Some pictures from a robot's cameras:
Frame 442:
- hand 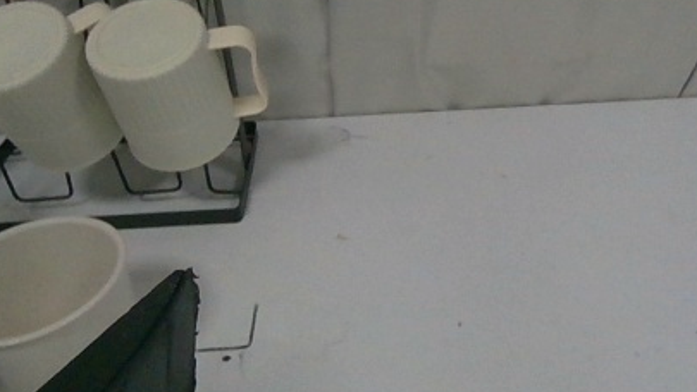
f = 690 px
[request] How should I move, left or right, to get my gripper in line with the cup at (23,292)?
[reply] Left
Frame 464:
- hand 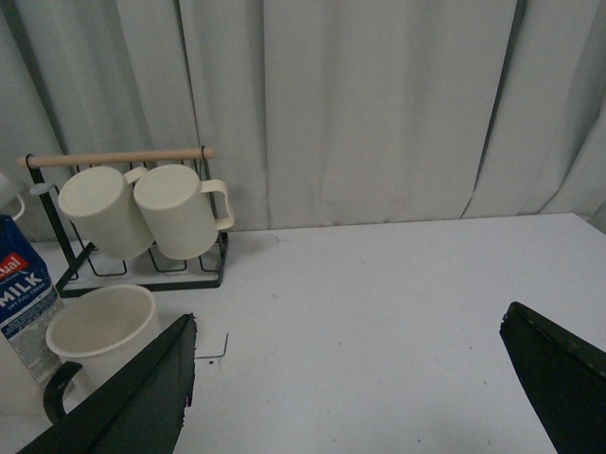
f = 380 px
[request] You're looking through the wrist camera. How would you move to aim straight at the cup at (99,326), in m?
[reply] Left: 0.220 m, then down: 0.210 m
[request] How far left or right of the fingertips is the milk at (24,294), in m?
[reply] Left: 0.242 m
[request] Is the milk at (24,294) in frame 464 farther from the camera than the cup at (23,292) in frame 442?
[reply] No
